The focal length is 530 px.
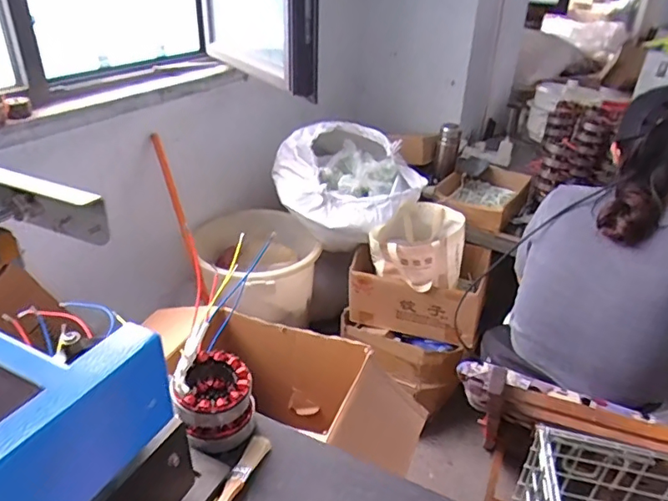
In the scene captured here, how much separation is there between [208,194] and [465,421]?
1.079 m

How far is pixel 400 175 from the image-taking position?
1.591 meters

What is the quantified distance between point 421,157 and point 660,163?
985 mm

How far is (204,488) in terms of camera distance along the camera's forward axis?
547 mm

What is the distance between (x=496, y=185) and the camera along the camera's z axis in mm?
1660

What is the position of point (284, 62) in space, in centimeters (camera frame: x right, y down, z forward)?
(-12.1, -45.9, 129.4)

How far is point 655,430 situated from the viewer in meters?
0.812

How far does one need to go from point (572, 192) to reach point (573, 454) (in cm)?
46.9

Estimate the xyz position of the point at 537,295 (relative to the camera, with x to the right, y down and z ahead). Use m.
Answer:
(0.400, 0.088, 1.044)

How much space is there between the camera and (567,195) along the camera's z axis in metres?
1.012

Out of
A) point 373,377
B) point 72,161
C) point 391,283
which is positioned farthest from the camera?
point 391,283

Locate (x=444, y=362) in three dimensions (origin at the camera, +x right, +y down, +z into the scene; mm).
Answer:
(298, 302, 1430)

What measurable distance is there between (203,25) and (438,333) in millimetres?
1160

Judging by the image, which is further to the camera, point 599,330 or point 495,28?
point 495,28

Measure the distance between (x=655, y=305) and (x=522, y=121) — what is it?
1387 millimetres

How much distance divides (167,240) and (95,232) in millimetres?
1018

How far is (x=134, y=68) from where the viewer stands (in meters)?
1.490

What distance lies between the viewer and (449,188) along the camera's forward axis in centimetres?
165.5

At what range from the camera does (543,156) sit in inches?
60.71

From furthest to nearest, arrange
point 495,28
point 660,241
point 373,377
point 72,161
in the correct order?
point 495,28, point 72,161, point 373,377, point 660,241

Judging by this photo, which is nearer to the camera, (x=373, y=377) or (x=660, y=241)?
(x=660, y=241)

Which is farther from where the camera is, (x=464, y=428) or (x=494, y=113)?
(x=494, y=113)

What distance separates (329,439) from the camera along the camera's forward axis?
102.5 cm
